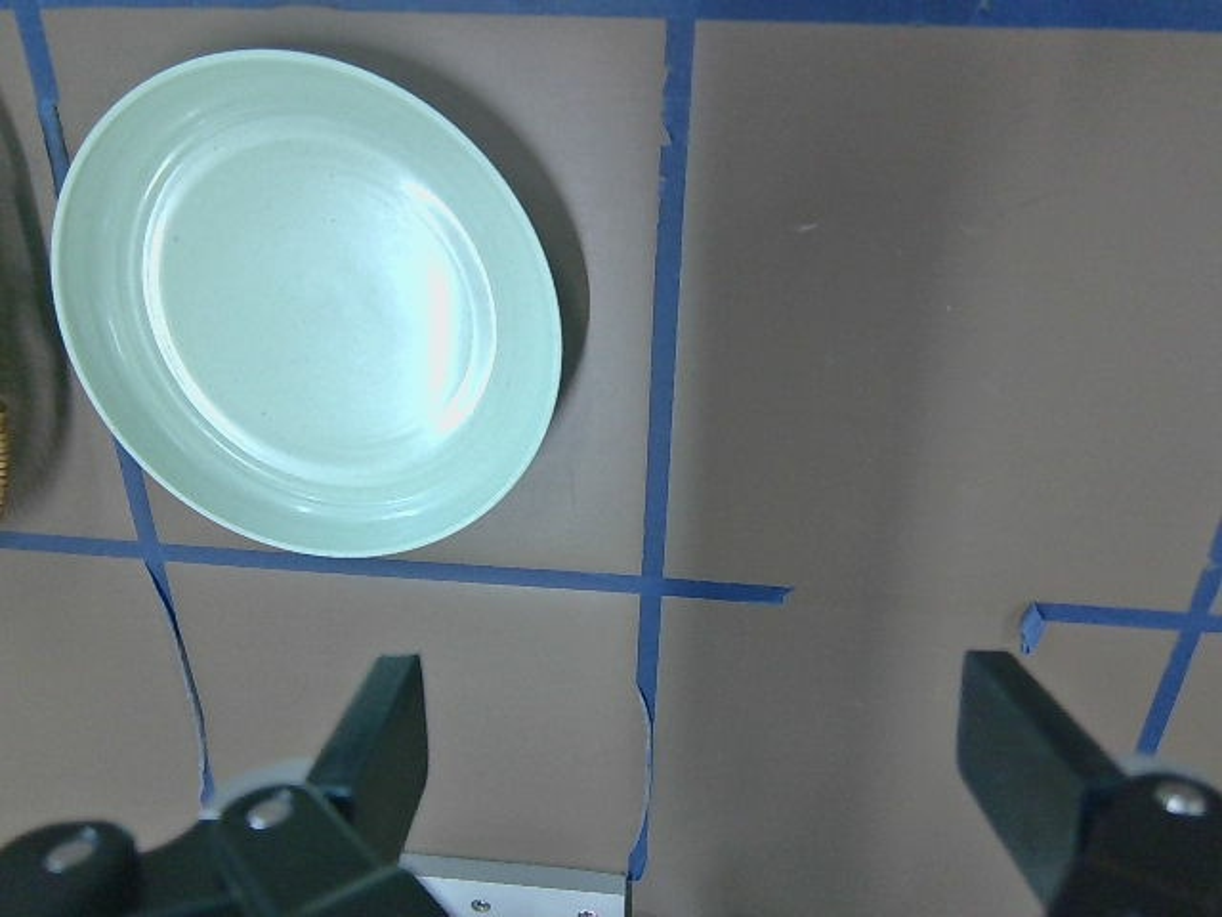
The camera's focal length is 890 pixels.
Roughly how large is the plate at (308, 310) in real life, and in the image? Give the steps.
True size: about 19.7 cm
Opposite edges: (112, 109), (501, 498)
Size in the image = sqrt((501 - 112)^2 + (498 - 109)^2) = 550 px
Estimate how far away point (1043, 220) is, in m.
0.32
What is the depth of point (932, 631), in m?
0.41
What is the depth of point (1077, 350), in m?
0.34
